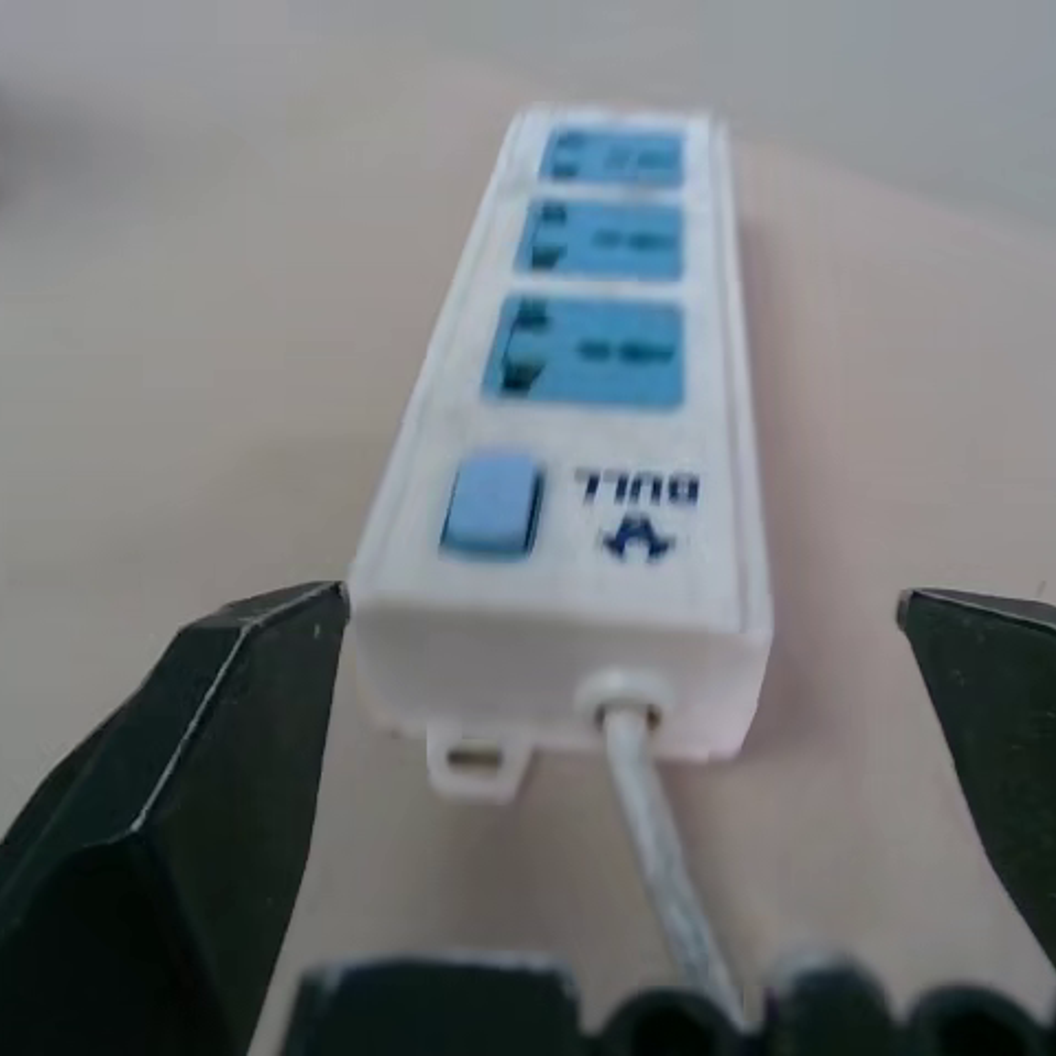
I'd like to know the width of the blue switch.
0.5 in

Find the distance between the blue switch and the camera.
5.0 in

